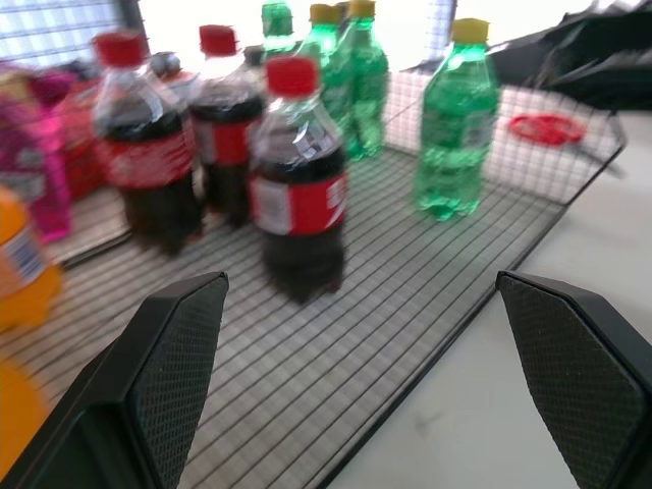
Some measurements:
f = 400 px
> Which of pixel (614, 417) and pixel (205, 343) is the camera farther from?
pixel (205, 343)
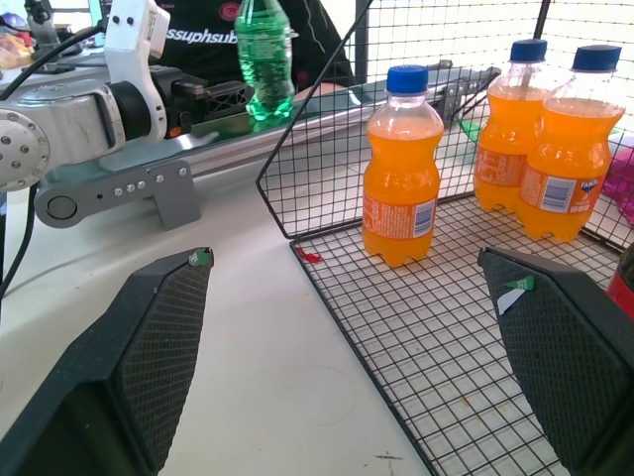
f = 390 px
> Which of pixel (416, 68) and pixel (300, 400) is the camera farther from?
pixel (416, 68)
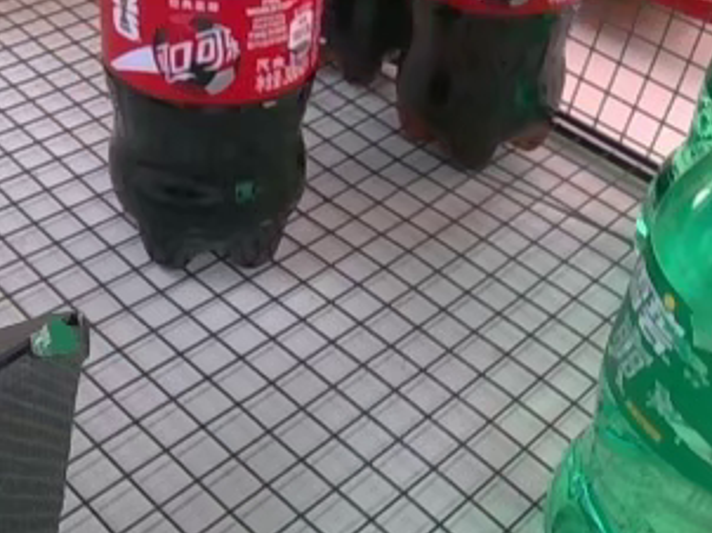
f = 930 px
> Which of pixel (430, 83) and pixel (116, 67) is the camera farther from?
pixel (430, 83)
